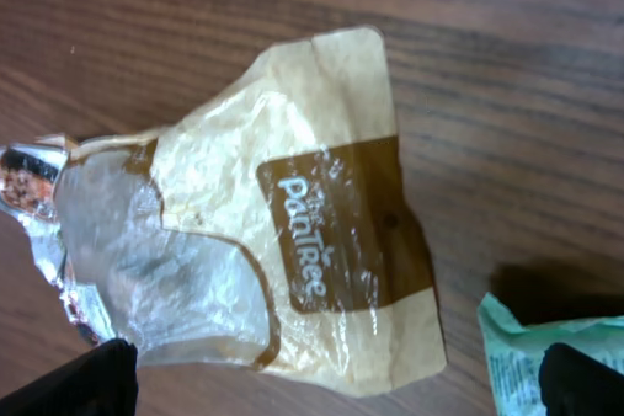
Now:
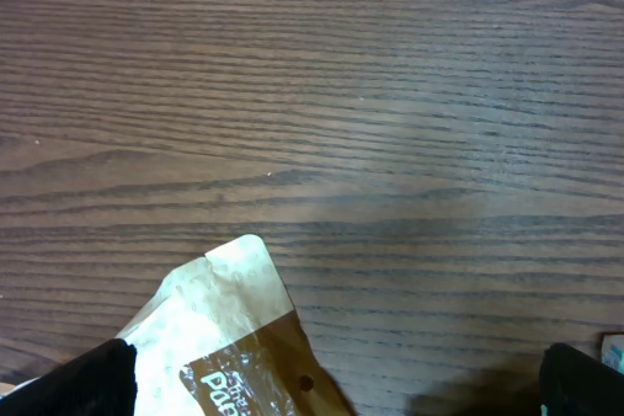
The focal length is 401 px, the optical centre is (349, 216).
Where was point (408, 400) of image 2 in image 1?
[499, 268]
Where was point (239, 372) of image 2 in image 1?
[323, 184]
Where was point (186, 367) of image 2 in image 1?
[266, 163]
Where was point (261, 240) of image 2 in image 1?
[381, 39]
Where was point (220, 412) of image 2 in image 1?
[291, 224]
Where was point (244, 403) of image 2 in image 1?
[320, 220]
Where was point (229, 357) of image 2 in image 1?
[316, 165]
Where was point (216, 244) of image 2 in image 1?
[324, 34]
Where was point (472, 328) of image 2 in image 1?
[612, 206]
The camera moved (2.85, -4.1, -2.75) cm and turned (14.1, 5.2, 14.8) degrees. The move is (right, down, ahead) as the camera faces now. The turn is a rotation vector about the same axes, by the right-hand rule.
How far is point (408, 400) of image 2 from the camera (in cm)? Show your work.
Match in image 1: (499, 268)
Lens distortion: small
Without the rotation = (499, 268) rotated by (-14.1, -5.2, -14.8) degrees = (487, 332)
Shift in x = 487 − 408 = 79 px
Pixels from centre = 487 − 349 = 138 px
Depth = (focal length × move right − pixels from centre × move ahead) / shift = (401 × 2.85 − 138 × (-2.75)) / 79 = (1142.85 − (-379.5)) / 79 = 1522.35 / 79 = 19.3 cm
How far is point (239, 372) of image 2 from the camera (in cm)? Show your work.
Match in image 1: (323, 184)
Lens distortion: small
Without the rotation = (323, 184) rotated by (-14.1, -5.2, -14.8) degrees = (291, 295)
Shift in y = 295 − 372 = -77 px
Pixels from centre = 295 − 216 = 79 px
Depth = (focal length × move down − pixels from centre × move ahead) / shift = (401 × (-4.1) − 79 × (-2.75)) / (-77) = (-1644.1 − (-217.25)) / (-77) = -1426.85 / (-77) = 18.5 cm
